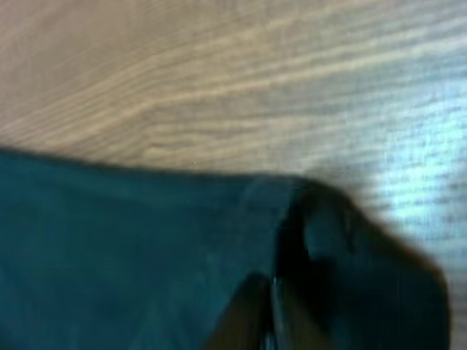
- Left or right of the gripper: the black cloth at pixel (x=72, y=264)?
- From what I can see, left.
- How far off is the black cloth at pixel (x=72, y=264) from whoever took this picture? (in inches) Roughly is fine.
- 8 in, roughly.
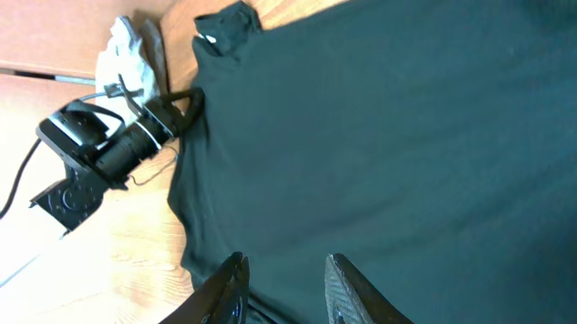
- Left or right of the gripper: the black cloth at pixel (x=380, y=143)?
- From what I can see, right.
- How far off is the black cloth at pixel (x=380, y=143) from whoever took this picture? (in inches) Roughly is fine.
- 12 in, roughly.
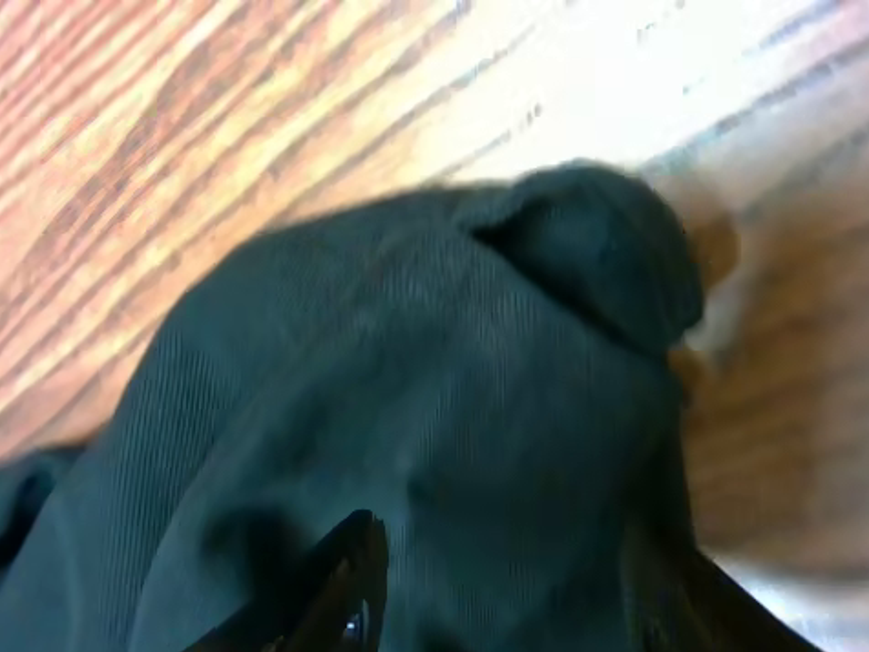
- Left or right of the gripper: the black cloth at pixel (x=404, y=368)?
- From what I can see, left.
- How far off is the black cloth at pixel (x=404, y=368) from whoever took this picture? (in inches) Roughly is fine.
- 4 in, roughly.
